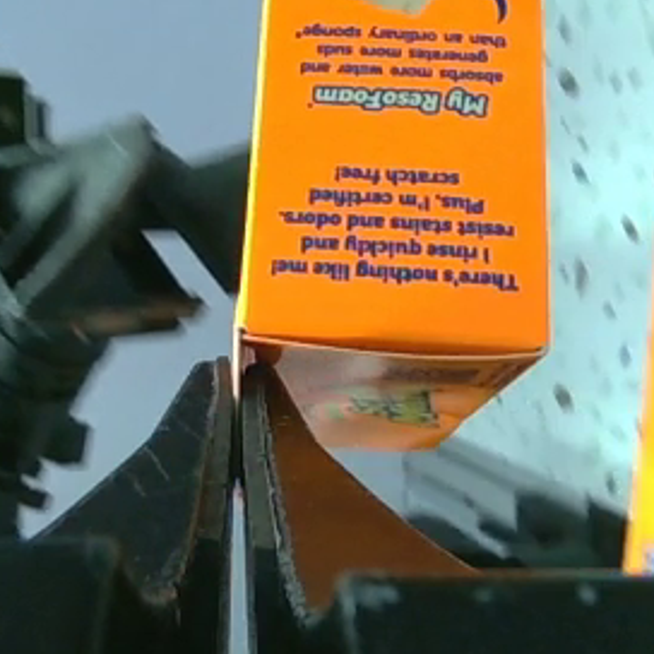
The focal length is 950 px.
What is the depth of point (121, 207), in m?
0.320
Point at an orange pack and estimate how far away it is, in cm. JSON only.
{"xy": [397, 234], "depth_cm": 11.9}
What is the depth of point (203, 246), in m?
0.405
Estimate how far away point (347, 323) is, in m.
0.116
